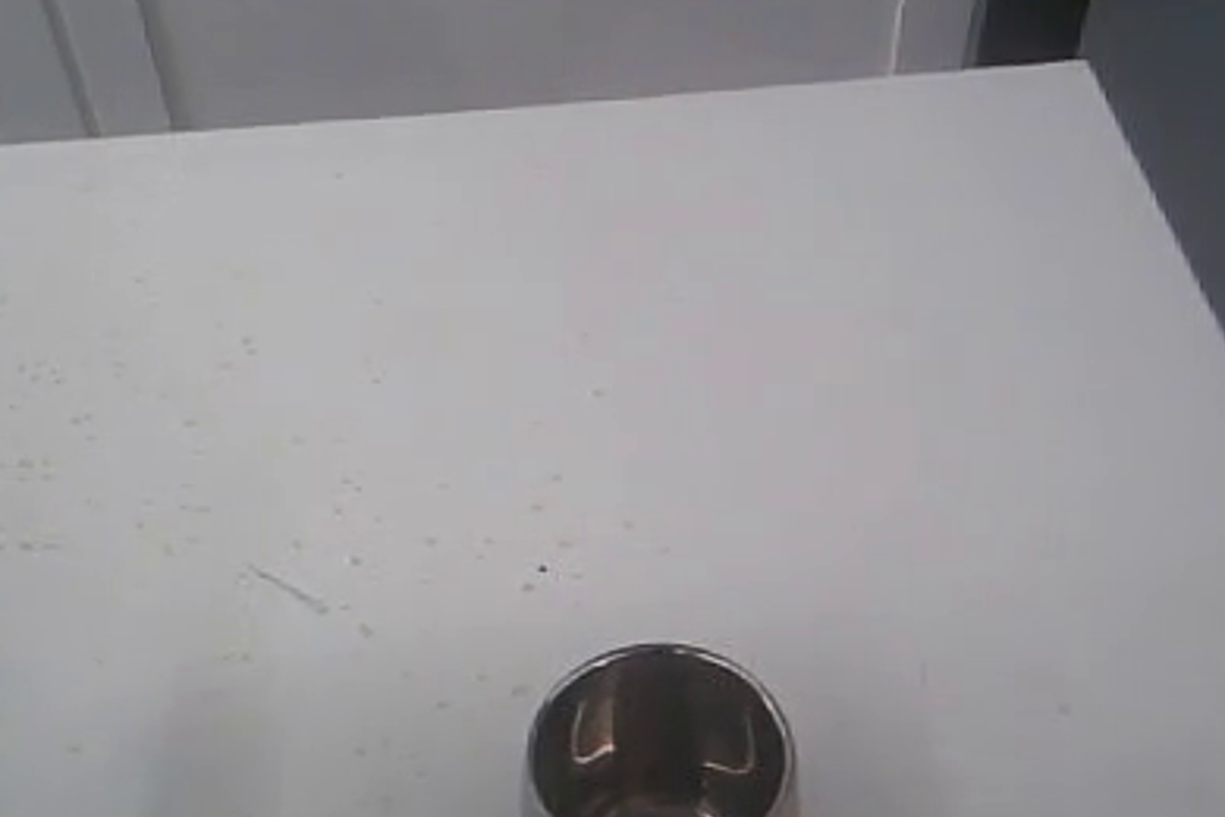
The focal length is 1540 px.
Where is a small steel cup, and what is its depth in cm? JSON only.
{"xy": [664, 777], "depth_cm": 44.1}
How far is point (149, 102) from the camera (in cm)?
80.5
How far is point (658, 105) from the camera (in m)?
0.687
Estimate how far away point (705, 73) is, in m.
0.816
